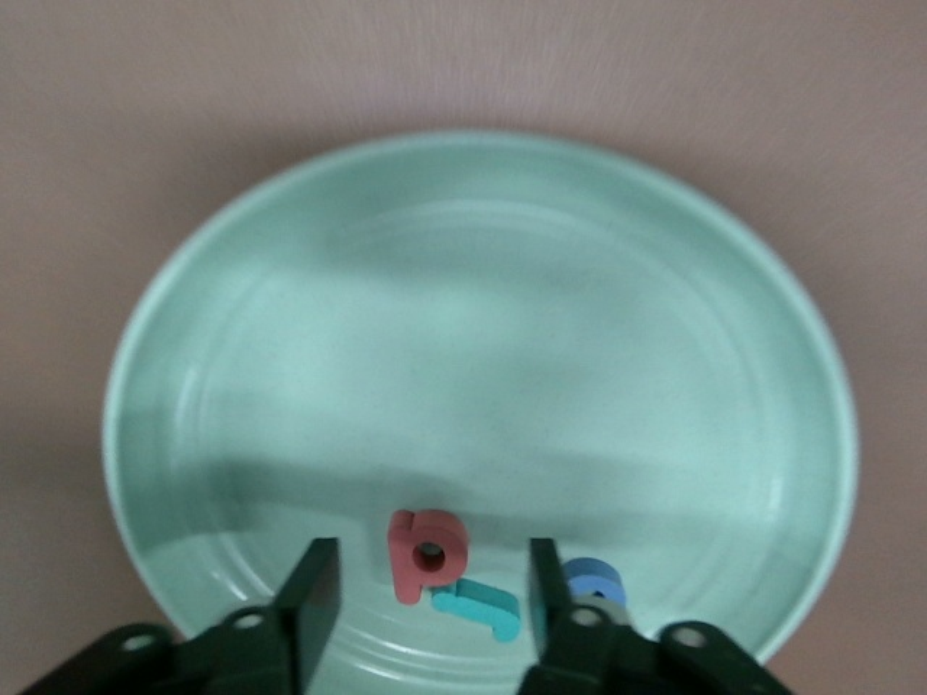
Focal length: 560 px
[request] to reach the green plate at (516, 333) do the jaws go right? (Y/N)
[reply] Y
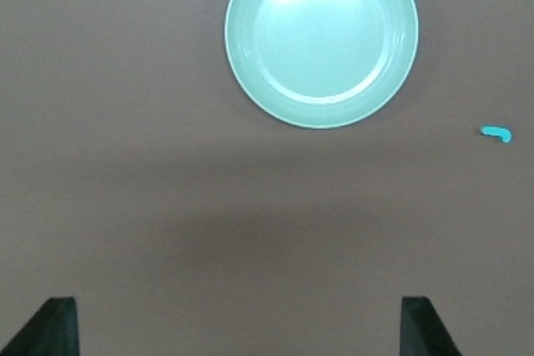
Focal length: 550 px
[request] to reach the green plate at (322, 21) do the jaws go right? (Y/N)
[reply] Y
